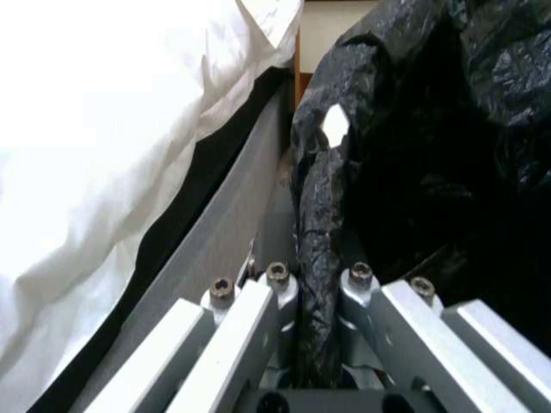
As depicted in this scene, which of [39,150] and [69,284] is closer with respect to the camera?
[39,150]

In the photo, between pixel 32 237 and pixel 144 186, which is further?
pixel 144 186

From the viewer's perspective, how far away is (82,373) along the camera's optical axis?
332mm

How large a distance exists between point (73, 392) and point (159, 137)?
244mm

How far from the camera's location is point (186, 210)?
1.654ft

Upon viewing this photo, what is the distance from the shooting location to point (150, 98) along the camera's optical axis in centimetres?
29.9

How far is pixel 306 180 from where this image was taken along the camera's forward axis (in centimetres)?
11.2

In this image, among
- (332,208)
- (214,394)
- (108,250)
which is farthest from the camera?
(108,250)

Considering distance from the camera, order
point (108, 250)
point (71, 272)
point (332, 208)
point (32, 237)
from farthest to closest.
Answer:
point (108, 250)
point (71, 272)
point (32, 237)
point (332, 208)

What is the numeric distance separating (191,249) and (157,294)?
8.8 cm

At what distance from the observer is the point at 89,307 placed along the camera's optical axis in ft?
0.853

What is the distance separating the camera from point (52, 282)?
22.2 centimetres

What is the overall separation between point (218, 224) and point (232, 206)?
2.37 inches

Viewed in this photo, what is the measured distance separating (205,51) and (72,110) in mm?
202

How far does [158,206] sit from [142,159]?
67 mm

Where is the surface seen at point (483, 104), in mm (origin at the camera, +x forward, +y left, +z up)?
(134, -100, 36)

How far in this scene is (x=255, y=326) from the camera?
0.076 m

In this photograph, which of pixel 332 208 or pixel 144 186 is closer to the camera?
pixel 332 208

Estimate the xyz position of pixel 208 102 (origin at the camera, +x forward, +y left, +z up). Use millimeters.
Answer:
(416, 101, 115)

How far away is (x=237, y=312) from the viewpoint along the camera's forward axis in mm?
80

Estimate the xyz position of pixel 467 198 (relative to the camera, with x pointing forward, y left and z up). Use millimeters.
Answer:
(163, -112, 3)

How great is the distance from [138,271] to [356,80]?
38.7 cm

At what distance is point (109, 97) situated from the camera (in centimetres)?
25.3
